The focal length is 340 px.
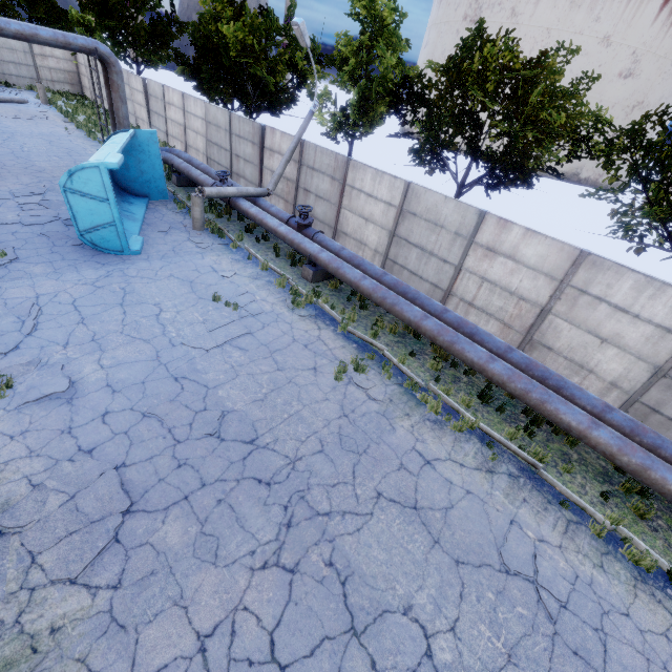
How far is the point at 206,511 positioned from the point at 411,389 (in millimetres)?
5420

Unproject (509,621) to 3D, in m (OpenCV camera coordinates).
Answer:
(2.60, 4.27, 5.03)

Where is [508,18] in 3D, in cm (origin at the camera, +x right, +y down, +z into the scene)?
(2935, -5397, 5709)

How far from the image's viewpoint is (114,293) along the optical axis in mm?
9438

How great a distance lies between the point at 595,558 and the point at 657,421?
467 centimetres

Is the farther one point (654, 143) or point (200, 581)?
point (654, 143)

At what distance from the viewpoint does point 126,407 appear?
260 inches

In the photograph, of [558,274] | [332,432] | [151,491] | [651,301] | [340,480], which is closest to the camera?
[151,491]

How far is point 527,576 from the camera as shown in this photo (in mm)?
5582

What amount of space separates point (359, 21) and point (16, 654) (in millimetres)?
25396

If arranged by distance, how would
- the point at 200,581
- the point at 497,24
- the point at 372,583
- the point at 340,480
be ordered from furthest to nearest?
the point at 497,24
the point at 340,480
the point at 372,583
the point at 200,581

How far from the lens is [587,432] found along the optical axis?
706 centimetres

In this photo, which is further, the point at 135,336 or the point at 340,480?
the point at 135,336

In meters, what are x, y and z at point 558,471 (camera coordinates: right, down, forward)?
(4.95, 3.03, 7.49)

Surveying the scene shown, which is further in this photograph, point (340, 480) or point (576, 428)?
point (576, 428)

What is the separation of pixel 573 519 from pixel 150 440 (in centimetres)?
828

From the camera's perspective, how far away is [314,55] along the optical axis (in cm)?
2123

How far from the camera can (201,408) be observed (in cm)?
694

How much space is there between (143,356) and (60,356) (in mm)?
1601

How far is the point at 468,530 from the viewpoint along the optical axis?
19.7ft

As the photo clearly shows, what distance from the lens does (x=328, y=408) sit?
25.0 feet

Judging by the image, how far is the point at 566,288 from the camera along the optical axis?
9.16 m

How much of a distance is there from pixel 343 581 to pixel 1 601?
4337 mm
